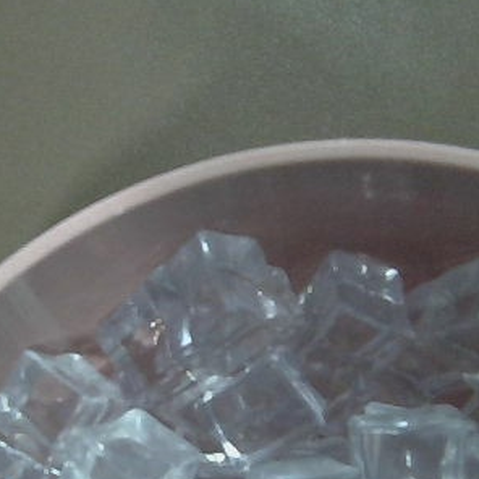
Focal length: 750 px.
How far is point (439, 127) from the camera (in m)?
0.225
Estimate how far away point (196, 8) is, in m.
0.224
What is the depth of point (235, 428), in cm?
17.5
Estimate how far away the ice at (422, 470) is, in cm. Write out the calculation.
Physical span ~ 2.2 cm
Edges: (359, 467), (458, 472)
Span in the image = sqrt((458 - 359)**2 + (472 - 467)**2) = 99 px
Depth = focal length * physical span / span in the image = 750 * 2.2 / 99 = 16.7 cm
